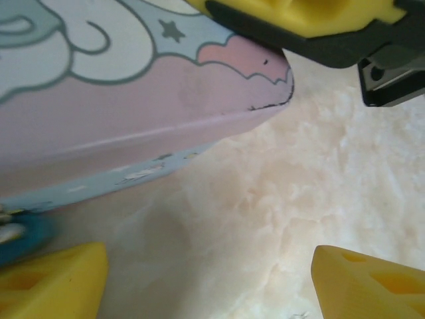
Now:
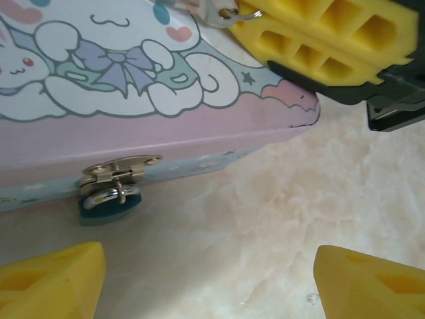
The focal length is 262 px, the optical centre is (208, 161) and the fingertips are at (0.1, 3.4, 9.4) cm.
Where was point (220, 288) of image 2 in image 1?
out of view
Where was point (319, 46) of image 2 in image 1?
out of view
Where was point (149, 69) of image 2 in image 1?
out of view
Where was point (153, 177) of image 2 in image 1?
[52, 203]
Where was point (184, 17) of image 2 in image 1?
out of view
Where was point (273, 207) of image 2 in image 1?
[239, 214]
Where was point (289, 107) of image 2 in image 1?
[246, 78]
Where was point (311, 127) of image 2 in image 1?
[282, 108]
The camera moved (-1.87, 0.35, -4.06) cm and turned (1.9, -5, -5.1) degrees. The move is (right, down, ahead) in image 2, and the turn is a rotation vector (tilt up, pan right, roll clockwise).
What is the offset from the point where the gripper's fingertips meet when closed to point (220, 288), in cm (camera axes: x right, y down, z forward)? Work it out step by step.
Match in image 1: out of view, so can't triangulate
Depth ≈ 14.4 cm
Right of the camera = (x - centre x) · depth / focal length = (220 - 208) · 14.4 / 262 = 0.7 cm
Down from the camera = (y - centre y) · depth / focal length = (288 - 161) · 14.4 / 262 = 7.0 cm
From the fingertips = (right, down, depth) - fingertips = (0.7, 7.0, 14.4) - (0.1, 3.4, 9.4) = (0.6, 3.6, 5.0) cm
Between the fingers? no
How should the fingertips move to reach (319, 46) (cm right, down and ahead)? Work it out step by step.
Match in image 1: out of view, so can't triangulate
Depth ≈ 8.4 cm
Right of the camera = (x - centre x) · depth / focal length = (319 - 208) · 8.4 / 262 = 3.6 cm
Down from the camera = (y - centre y) · depth / focal length = (46 - 161) · 8.4 / 262 = -3.7 cm
From the fingertips = (right, down, depth) - fingertips = (3.6, -3.7, 8.4) - (0.1, 3.4, 9.4) = (3.5, -7.1, -1.0) cm
Between the fingers? no
